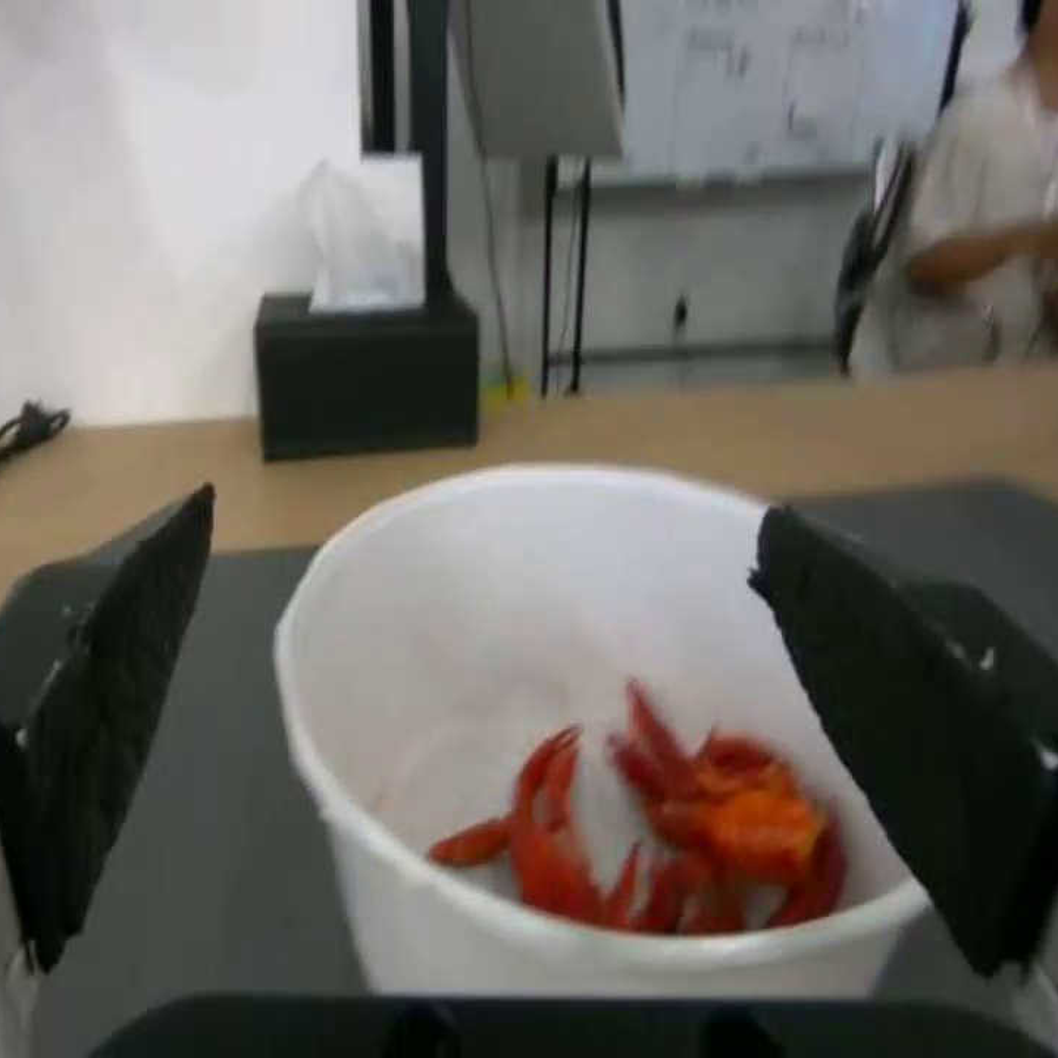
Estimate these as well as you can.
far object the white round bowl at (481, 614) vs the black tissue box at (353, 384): The black tissue box.
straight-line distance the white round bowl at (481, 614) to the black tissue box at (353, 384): 337 mm.
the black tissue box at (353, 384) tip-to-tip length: 200 mm.
